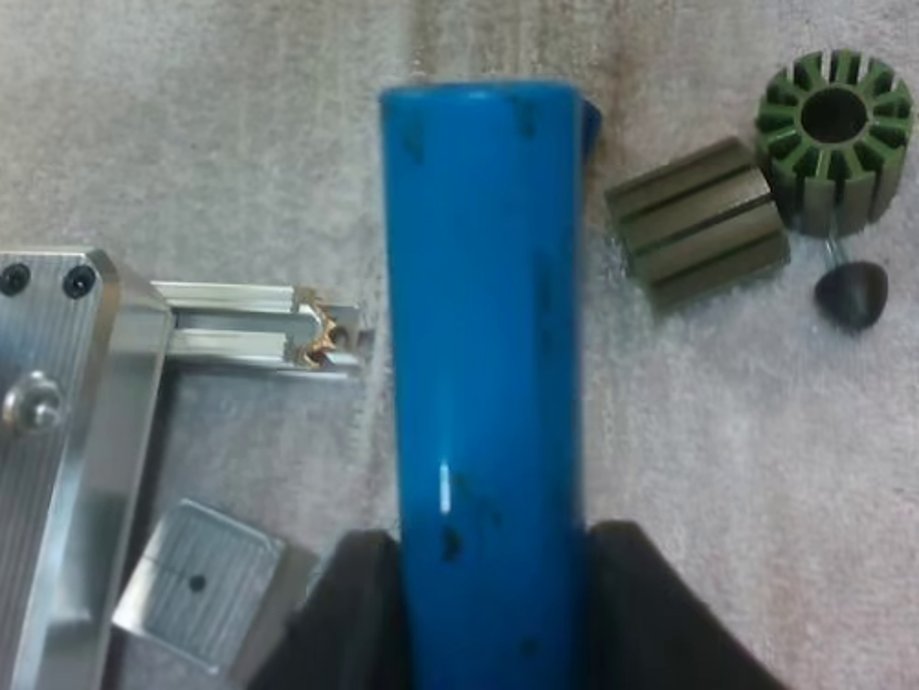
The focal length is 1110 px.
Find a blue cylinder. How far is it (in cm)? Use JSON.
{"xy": [483, 158], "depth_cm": 8.2}
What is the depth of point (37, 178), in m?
0.418
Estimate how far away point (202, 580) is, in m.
0.318
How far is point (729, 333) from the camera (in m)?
0.331
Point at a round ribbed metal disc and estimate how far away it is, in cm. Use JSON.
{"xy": [833, 112], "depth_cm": 30.8}
